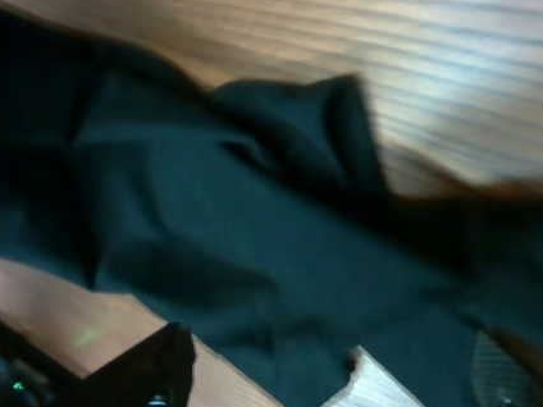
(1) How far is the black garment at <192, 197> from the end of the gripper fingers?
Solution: Around 170 millimeters, I'd say.
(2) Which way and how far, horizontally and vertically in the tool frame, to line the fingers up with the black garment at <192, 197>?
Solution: Move 82 millimeters left and 31 millimeters down.
